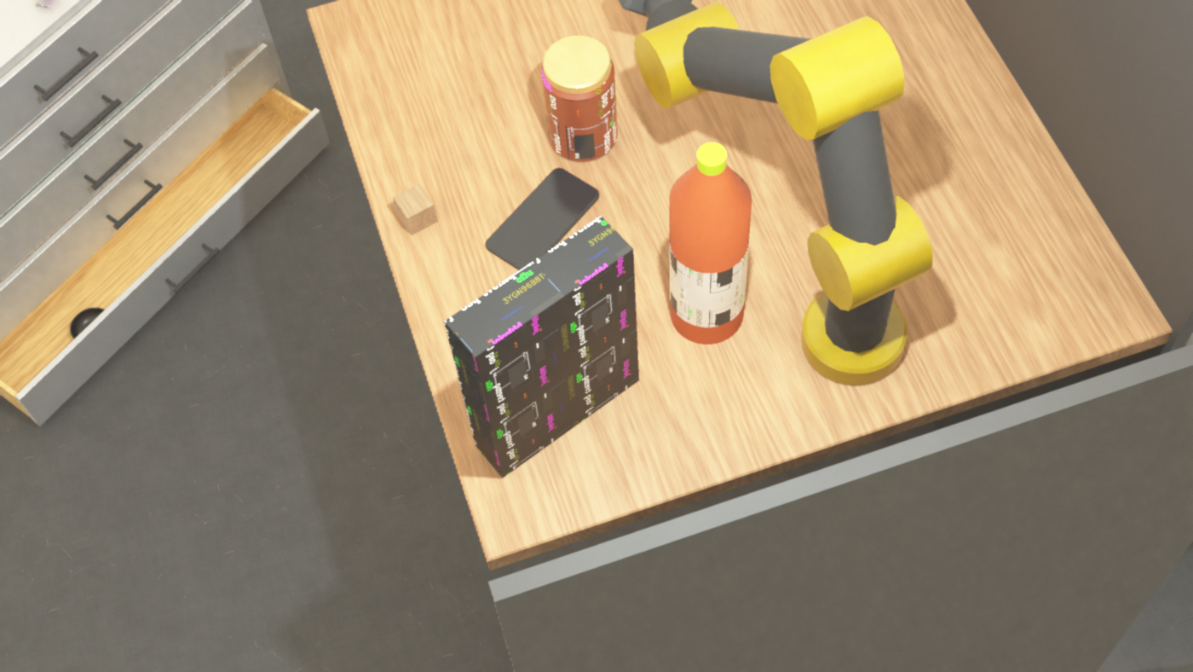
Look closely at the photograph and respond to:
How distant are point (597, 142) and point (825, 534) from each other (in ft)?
2.145

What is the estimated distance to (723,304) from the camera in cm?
174.6

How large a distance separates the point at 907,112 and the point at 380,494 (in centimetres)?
121.1

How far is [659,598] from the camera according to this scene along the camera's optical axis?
148.8 centimetres

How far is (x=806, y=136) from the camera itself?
1538 millimetres

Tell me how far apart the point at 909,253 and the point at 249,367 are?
1584 millimetres

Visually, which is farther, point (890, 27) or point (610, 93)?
point (890, 27)

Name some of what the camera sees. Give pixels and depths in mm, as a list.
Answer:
- phone (542, 218): 1911 mm
- cube (415, 209): 1890 mm

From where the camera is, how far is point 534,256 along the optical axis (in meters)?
1.883

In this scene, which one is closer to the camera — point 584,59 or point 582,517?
point 582,517

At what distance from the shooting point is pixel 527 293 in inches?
60.51

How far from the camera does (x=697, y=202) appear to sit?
63.14 inches

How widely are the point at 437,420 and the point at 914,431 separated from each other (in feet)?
2.795

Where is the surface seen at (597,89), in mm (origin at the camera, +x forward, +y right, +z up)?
(1852, 2, 296)

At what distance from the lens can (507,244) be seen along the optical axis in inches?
74.56

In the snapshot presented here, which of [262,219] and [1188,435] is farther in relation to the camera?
[262,219]

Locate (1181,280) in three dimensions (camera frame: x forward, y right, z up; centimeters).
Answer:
(174.5, 66.2, 6.2)

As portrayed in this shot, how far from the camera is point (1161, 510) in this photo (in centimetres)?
180.2
